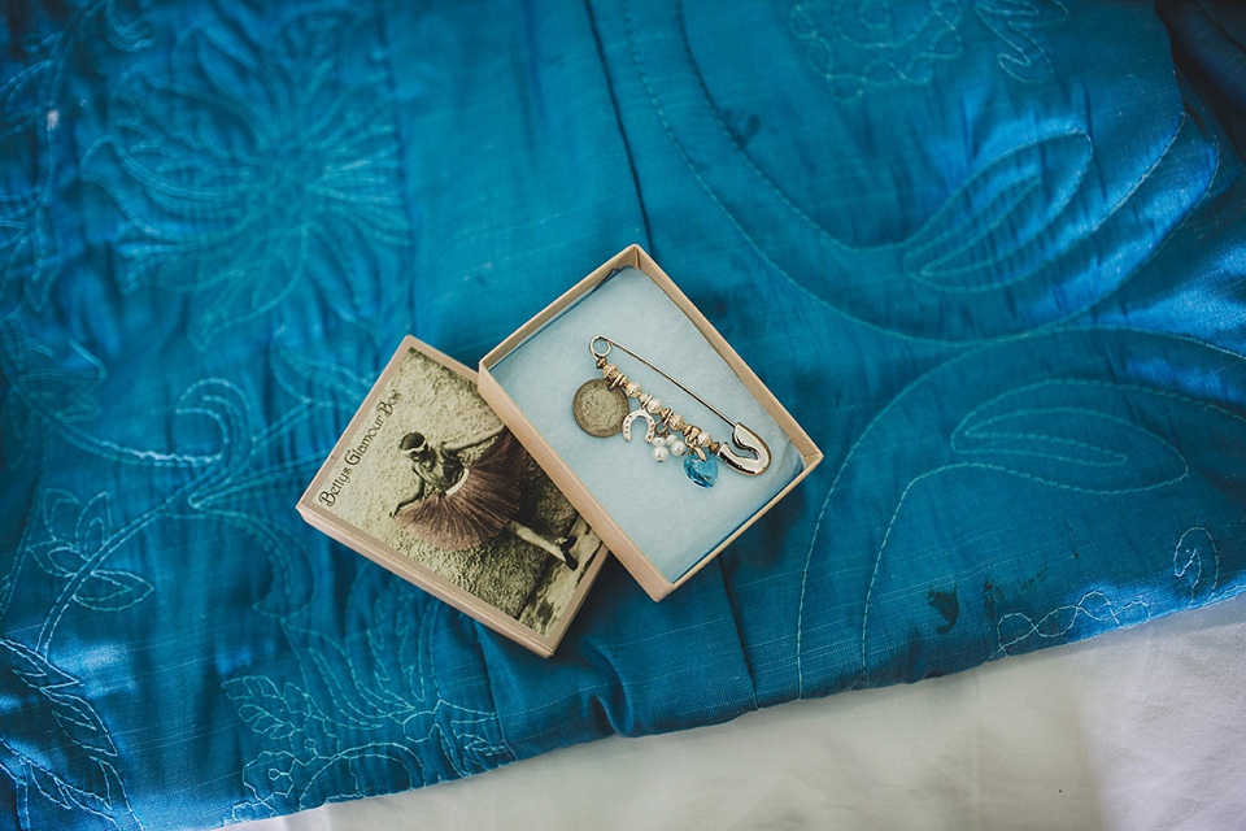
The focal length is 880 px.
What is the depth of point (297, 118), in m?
0.32
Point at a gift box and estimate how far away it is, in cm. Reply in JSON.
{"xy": [683, 388], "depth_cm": 27.4}
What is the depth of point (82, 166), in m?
0.32
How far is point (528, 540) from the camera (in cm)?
26.4
